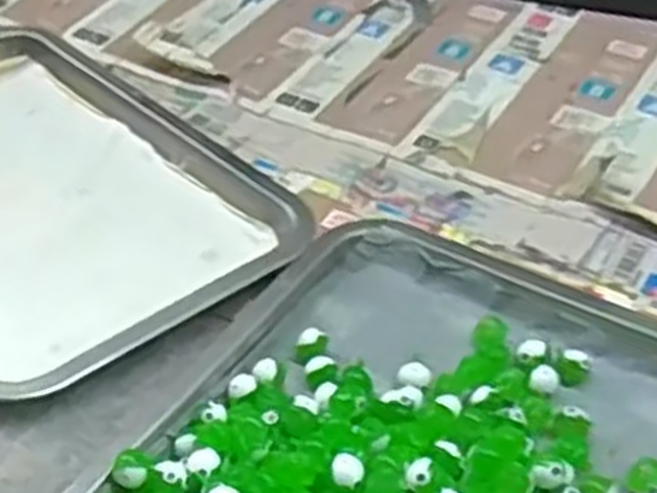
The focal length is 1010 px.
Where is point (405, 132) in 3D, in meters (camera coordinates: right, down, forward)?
(0.044, -0.067, 0.642)

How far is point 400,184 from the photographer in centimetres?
60.4

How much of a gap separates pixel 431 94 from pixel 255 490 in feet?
1.16

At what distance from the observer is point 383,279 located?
20.98 inches

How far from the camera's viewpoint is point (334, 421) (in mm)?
432

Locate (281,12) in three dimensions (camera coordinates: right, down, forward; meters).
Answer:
(-0.036, -0.165, 0.750)

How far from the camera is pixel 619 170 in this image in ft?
2.04

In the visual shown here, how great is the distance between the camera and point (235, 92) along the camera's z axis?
665 mm

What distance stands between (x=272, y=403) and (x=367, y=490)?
7.4cm

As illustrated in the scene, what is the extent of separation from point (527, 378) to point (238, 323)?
13.4 cm

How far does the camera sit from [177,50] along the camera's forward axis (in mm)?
680

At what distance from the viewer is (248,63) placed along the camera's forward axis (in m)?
0.69

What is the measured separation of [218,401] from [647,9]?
1.479 ft

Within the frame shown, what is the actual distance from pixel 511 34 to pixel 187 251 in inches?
12.13

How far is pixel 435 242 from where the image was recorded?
536mm

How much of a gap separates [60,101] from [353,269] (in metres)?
0.24

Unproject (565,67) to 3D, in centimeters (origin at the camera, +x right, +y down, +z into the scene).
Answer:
(14.7, -11.1, 70.4)

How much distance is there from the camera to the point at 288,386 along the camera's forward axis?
1.521ft
